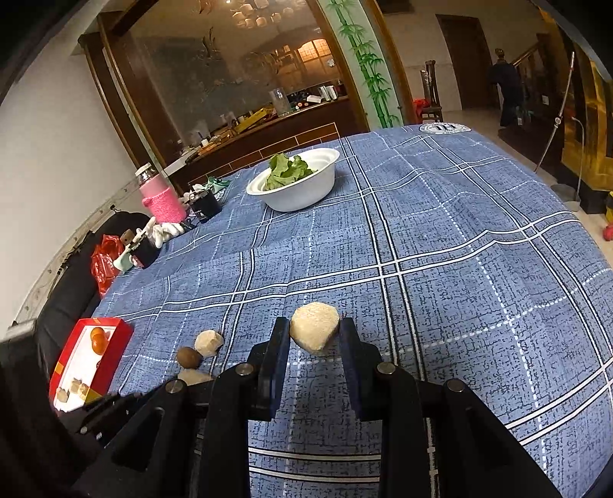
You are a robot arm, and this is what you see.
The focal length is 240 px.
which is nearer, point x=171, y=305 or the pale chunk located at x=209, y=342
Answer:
pale chunk located at x=209, y=342
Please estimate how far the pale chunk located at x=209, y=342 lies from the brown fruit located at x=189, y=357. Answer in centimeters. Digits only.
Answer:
2.4
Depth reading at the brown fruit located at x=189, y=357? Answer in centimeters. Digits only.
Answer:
16.3
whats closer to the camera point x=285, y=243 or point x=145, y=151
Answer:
point x=285, y=243
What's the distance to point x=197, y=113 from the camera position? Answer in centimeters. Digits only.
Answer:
106.4
